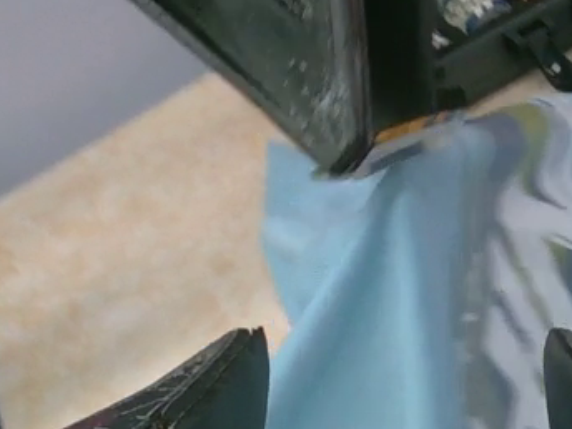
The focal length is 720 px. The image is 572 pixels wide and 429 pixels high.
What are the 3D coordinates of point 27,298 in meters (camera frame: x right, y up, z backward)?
(-0.190, -0.064, -0.583)

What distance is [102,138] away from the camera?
0.720m

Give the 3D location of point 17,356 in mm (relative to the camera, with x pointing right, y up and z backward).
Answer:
(-183, -100, -537)

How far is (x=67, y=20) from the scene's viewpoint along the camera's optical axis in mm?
723

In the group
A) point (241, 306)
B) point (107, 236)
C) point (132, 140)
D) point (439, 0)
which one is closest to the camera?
point (241, 306)

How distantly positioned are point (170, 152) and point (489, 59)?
29.2 cm

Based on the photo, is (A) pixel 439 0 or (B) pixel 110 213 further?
(B) pixel 110 213

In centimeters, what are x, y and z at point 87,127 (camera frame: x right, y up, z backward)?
(-19.5, 8.7, -77.7)

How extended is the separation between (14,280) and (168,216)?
0.428 feet

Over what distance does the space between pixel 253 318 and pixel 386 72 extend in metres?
0.288

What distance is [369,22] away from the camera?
0.694 ft

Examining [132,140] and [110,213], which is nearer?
[110,213]

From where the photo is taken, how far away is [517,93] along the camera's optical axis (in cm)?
52.5

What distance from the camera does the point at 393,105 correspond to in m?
0.206

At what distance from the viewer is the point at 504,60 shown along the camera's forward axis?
1.700 feet

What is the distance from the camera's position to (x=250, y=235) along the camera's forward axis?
0.533m

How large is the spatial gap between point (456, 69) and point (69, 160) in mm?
384

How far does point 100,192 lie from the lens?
2.145 ft

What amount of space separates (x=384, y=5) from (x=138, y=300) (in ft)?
1.206

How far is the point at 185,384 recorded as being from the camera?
0.111m

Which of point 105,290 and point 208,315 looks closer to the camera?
point 208,315

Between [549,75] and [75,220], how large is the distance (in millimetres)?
399

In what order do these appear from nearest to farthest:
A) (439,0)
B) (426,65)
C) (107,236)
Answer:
(426,65), (439,0), (107,236)
